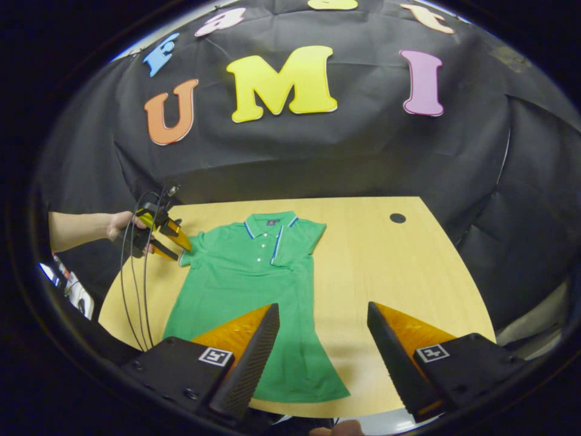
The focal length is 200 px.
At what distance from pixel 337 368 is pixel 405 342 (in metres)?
0.267

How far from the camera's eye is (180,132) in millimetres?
619

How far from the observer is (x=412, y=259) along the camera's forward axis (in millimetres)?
402

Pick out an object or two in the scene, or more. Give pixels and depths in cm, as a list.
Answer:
- wooden table (387, 266): 40.5 cm

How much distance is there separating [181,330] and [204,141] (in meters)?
0.695

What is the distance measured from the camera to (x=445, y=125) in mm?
430

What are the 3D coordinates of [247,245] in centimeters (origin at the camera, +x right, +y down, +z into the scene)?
(-12.8, 9.0, 55.4)

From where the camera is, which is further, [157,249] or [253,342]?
[157,249]

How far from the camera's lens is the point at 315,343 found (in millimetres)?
283

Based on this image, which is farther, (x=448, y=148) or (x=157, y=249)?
(x=448, y=148)

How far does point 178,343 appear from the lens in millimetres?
69

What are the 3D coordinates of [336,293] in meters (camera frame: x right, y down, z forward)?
(0.092, 0.182, 0.373)

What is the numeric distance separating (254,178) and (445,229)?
86.4 cm

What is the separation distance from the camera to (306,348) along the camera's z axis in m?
0.276

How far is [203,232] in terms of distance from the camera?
2.097 feet

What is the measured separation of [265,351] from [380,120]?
2.221ft

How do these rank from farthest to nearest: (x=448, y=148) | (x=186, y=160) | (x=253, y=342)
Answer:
(x=186, y=160) → (x=448, y=148) → (x=253, y=342)

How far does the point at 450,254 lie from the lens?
0.375 meters
